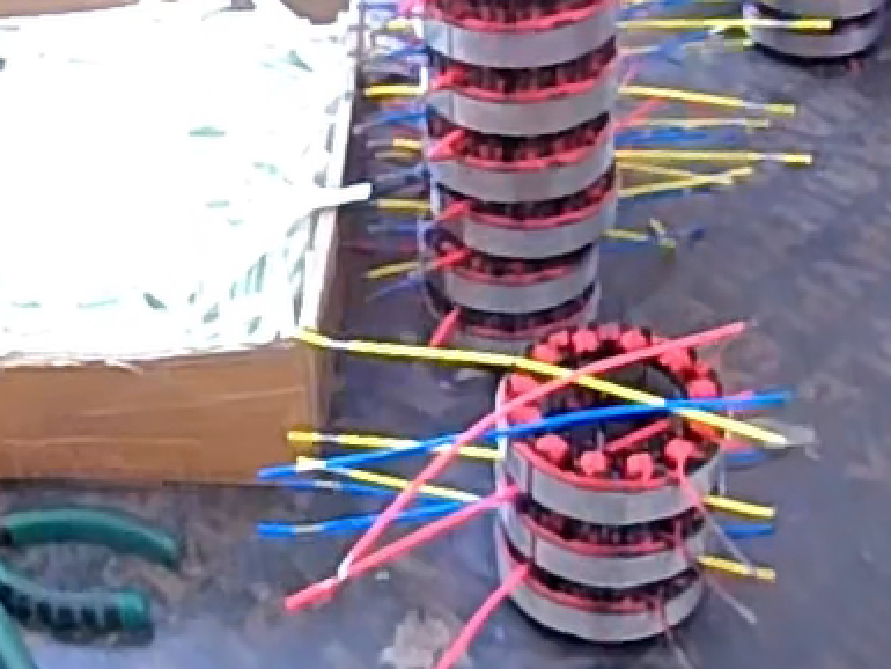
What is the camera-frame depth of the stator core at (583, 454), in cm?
54.8
